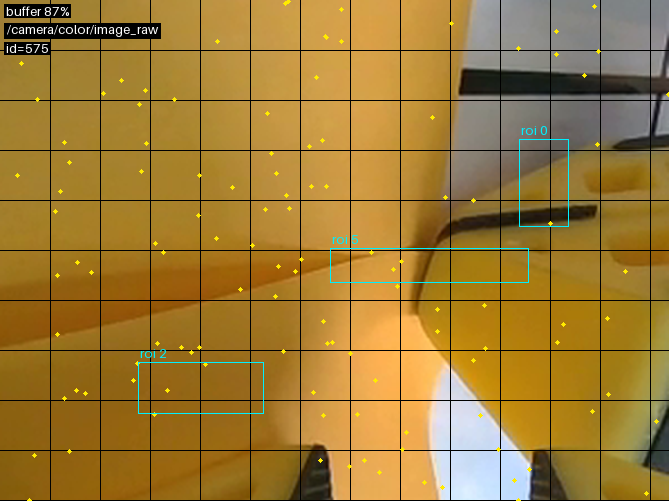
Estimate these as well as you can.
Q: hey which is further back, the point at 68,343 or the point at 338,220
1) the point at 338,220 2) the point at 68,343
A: 1)
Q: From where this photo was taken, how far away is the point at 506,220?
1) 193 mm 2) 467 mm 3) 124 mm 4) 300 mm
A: 3)
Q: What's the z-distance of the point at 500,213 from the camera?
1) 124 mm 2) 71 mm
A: 1)
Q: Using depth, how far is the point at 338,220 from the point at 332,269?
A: 6 mm
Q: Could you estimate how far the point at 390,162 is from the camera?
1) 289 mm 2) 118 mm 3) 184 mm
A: 2)
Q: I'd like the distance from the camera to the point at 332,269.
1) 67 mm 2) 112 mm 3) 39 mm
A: 2)
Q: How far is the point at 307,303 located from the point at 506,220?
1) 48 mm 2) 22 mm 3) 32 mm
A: 3)
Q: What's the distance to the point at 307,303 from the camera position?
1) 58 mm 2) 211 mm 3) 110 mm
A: 3)
